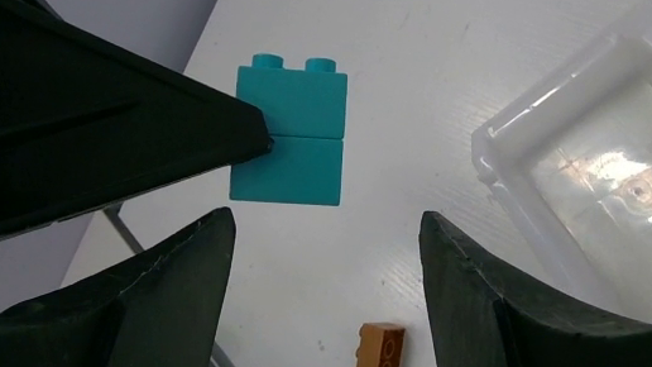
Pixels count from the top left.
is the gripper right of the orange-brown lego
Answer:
no
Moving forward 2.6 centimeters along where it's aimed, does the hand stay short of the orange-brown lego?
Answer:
yes
